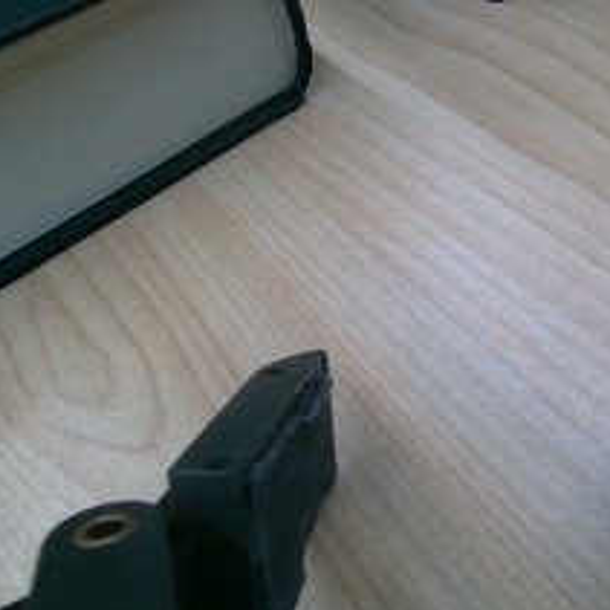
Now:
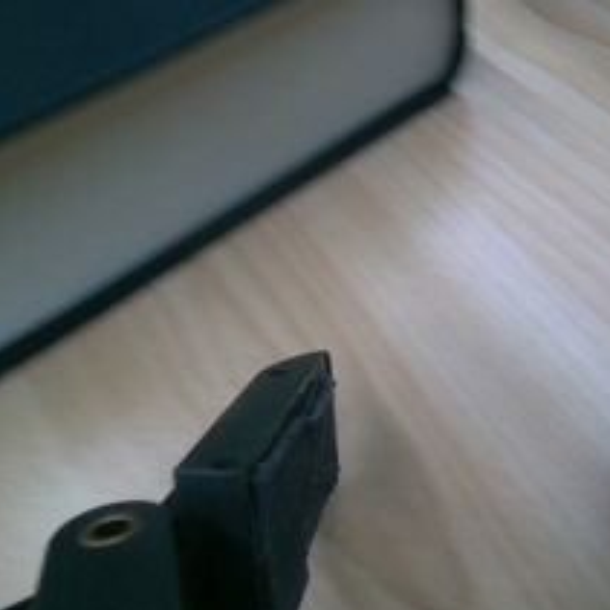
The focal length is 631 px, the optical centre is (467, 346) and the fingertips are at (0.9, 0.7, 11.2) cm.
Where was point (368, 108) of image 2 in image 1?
[215, 118]
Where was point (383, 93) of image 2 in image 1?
[228, 103]
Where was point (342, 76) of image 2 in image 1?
[178, 86]
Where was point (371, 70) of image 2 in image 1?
[211, 79]
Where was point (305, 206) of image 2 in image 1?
[147, 219]
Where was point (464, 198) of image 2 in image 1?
[311, 202]
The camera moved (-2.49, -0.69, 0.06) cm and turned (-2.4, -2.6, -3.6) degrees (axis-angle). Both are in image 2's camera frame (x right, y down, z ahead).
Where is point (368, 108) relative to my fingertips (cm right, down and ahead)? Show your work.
Match in image 1: (215, 118)
Lens distortion: small
Without the rotation = (215, 118) rotated by (2.4, 2.6, 3.6) degrees = (259, 77)
Shift in x = 259 − 368 = -109 px
Pixels from centre = 259 − 467 = -208 px
Depth = (focal length × move right − pixels from centre × move ahead) ÷ shift = (631 × (-2.49) − (-208) × 0.06) ÷ (-109) = (-1571.19 − (-12.48)) ÷ (-109) = -1558.71 ÷ (-109) = 14.3 cm
Right of the camera = (x − centre x) × depth ÷ focal length = (368 − 467) × 14.3 ÷ 631 = -2.2 cm
Down from the camera = (y − centre y) × depth ÷ focal length = (108 − 346) × 14.3 ÷ 631 = -5.4 cm
From the fingertips = (right, down, depth) − fingertips = (-2.2, -5.4, 14.3) − (0.9, 0.7, 11.2) = (-3.1, -6.1, 3.1) cm
Would closing now pinch that exact spot? no
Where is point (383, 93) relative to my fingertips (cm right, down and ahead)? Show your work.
Match in image 1: (228, 103)
Lens distortion: small
Without the rotation = (228, 103) rotated by (2.4, 2.6, 3.6) degrees = (273, 62)
Shift in x = 273 − 383 = -110 px
Pixels from centre = 273 − 467 = -194 px
Depth = (focal length × move right − pixels from centre × move ahead) ÷ shift = (631 × (-2.49) − (-194) × 0.06) ÷ (-110) = (-1571.19 − (-11.64)) ÷ (-110) = -1559.55 ÷ (-110) = 14.2 cm
Right of the camera = (x − centre x) × depth ÷ focal length = (383 − 467) × 14.2 ÷ 631 = -1.9 cm
Down from the camera = (y − centre y) × depth ÷ focal length = (93 − 346) × 14.2 ÷ 631 = -5.7 cm
From the fingertips = (right, down, depth) − fingertips = (-1.9, -5.7, 14.2) − (0.9, 0.7, 11.2) = (-2.8, -6.4, 3.0) cm
Would closing now pinch that exact spot? no
